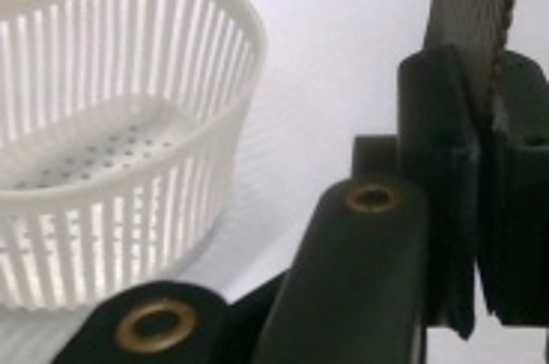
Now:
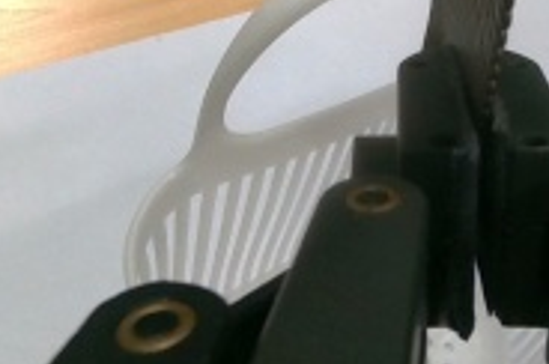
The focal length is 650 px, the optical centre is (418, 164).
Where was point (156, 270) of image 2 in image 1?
out of view
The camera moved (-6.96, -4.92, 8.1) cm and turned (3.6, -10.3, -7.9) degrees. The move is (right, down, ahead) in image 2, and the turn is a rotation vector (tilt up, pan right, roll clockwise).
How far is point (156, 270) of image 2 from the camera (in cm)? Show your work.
Match in image 1: out of view, so can't triangulate
Estimated depth ≈ 15.6 cm
